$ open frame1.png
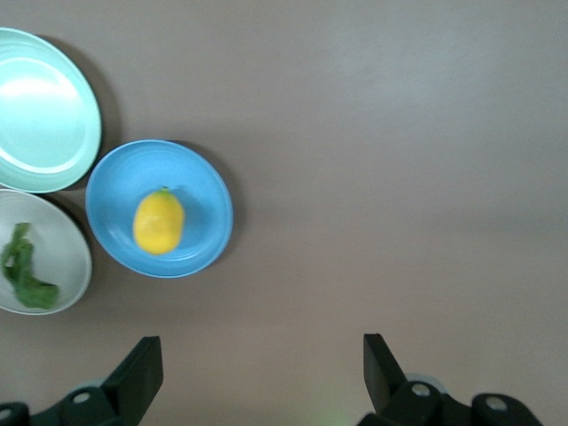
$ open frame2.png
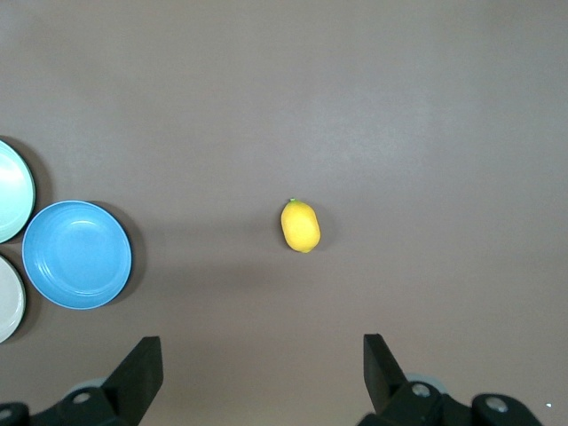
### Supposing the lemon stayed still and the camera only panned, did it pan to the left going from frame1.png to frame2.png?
yes

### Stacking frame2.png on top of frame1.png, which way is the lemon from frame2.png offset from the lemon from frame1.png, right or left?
right

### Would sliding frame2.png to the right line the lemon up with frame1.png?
no

